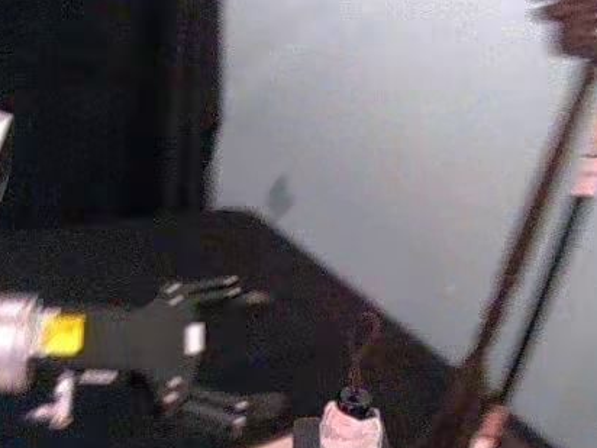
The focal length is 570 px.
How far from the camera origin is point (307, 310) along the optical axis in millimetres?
653

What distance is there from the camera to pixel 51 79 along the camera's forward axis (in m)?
0.826

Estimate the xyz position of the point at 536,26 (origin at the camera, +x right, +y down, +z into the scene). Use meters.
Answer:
(0.196, -0.162, 0.470)

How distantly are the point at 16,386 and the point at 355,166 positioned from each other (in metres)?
0.460

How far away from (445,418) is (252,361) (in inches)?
9.37

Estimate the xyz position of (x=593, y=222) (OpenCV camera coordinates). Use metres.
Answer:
(0.237, -0.001, 0.451)

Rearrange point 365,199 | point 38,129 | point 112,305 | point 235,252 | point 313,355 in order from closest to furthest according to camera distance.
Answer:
1. point 313,355
2. point 112,305
3. point 365,199
4. point 235,252
5. point 38,129

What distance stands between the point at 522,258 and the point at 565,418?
25.4cm

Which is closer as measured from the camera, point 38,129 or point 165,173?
point 38,129

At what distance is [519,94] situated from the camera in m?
0.492

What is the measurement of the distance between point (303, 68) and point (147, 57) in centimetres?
28.6

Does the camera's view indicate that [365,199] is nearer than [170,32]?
Yes

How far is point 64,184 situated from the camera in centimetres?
89.2

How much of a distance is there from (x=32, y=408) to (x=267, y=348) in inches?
8.73

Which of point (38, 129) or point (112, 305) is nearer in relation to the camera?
point (112, 305)

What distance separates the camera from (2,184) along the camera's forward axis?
25.8cm

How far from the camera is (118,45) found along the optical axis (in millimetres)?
860

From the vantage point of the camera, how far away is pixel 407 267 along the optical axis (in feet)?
2.092

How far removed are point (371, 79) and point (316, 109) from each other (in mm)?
109

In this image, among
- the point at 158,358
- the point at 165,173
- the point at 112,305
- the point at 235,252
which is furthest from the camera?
the point at 165,173

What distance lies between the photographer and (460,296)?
0.578 metres

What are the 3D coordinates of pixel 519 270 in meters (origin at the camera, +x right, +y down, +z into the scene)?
(0.128, 0.027, 0.326)

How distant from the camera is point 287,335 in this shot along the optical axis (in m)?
0.605
